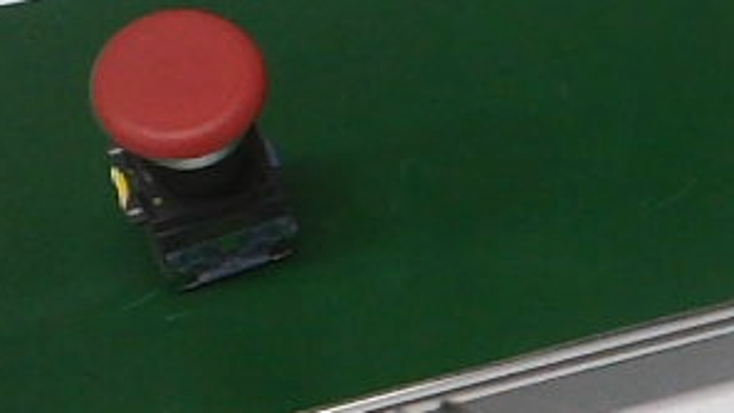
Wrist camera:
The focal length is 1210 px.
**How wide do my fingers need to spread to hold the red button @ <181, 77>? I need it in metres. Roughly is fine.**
0.04 metres

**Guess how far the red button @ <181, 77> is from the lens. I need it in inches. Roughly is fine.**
10 inches

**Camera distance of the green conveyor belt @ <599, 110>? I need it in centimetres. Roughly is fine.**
35 centimetres

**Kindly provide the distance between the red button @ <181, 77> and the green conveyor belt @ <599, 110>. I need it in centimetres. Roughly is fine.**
14 centimetres

